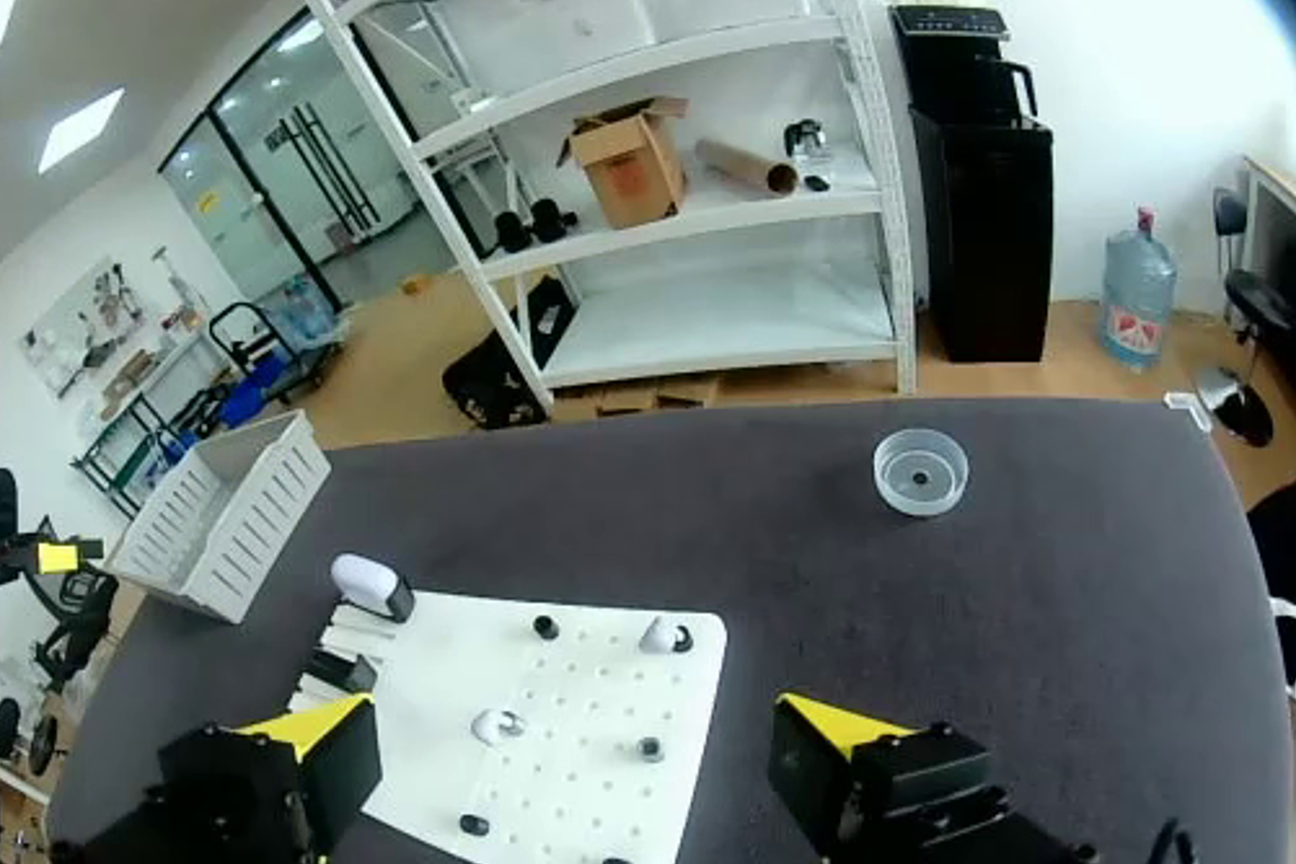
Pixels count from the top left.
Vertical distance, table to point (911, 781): 7 in
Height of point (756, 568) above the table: 0 in
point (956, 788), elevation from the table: 7 in
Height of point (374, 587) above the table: 2 in
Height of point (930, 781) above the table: 7 in
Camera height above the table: 10 in
